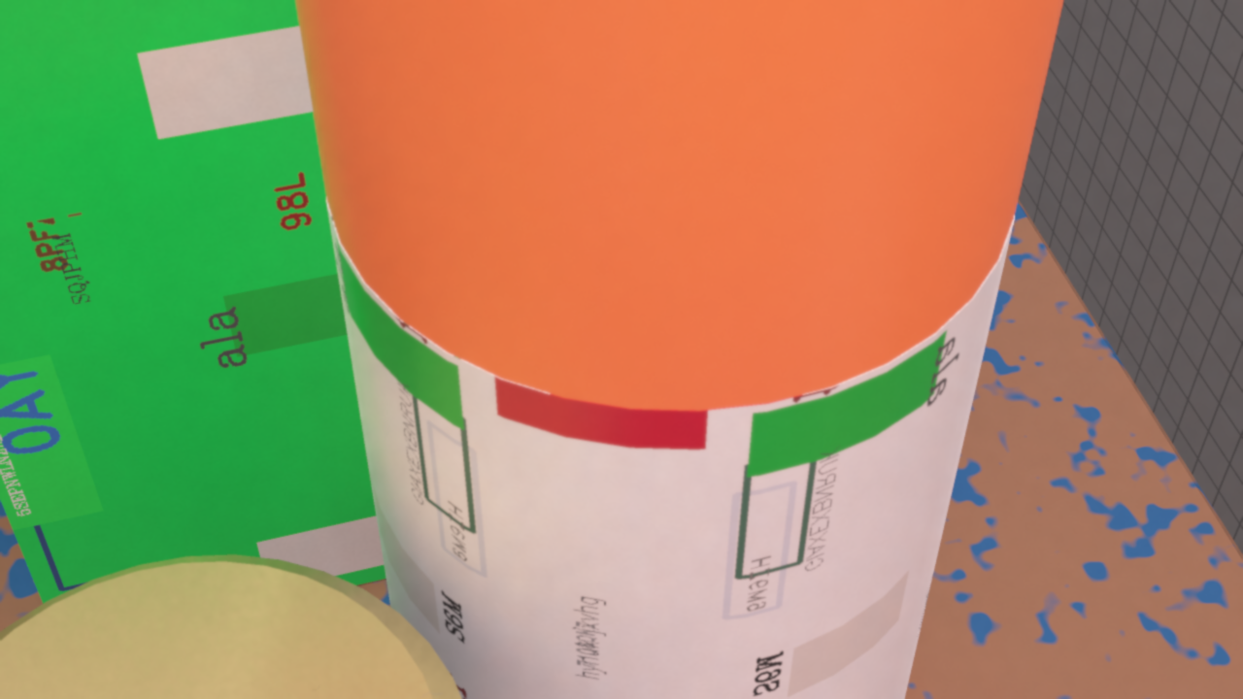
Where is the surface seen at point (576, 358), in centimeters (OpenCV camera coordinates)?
(-0.5, 0.1, 19.5)

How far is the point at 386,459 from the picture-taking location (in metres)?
0.239

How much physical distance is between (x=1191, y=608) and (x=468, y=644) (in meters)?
0.182

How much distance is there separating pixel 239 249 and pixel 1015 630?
17.5 centimetres

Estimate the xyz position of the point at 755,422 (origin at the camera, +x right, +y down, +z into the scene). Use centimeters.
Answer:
(1.5, 0.8, 20.2)

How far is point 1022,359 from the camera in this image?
414 millimetres

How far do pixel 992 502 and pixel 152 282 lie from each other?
187mm

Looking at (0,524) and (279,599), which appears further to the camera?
(0,524)

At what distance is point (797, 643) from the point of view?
0.240 meters

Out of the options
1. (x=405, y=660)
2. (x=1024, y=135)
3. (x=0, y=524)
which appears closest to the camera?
(x=1024, y=135)

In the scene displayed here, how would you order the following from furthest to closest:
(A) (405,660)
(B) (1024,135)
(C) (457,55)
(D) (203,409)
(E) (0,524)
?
(E) (0,524) > (D) (203,409) > (A) (405,660) > (B) (1024,135) > (C) (457,55)

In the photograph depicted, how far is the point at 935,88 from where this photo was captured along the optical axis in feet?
0.574

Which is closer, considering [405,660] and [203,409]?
[405,660]

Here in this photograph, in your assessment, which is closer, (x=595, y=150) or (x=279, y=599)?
(x=595, y=150)

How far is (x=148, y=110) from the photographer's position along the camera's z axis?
0.270 m

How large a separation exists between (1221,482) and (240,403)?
0.672 metres

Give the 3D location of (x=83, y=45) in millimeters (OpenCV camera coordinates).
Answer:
(-78, -44, 258)

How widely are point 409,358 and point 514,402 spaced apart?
0.016 meters

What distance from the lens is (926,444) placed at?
226 millimetres

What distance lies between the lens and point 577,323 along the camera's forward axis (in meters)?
0.191

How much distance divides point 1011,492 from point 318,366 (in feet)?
0.516

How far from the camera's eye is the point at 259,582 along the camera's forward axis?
238mm

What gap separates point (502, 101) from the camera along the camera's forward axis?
6.76 inches
